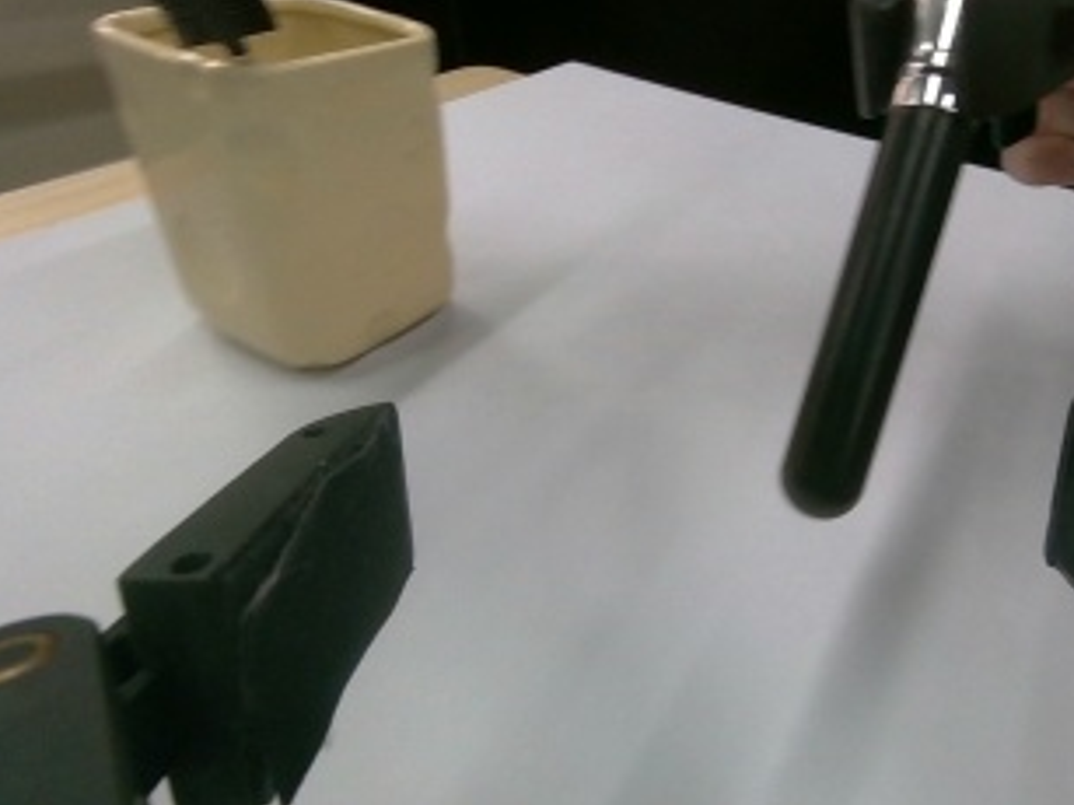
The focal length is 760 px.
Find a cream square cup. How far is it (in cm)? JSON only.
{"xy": [285, 138], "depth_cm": 21.9}
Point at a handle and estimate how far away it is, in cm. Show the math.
Position in the image: (925, 141)
Edge pixels: (812, 511), (935, 109)
Size in the image = sqrt((935 - 812)^2 + (511 - 109)^2) = 420 px
Real size: about 7.6 cm
Distance from the camera = focal length * real size / size in the image = 760 * 7.6 / 420 = 13.8 cm
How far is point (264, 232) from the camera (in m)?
0.23
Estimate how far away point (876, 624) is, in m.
0.21
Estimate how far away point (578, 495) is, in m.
0.24
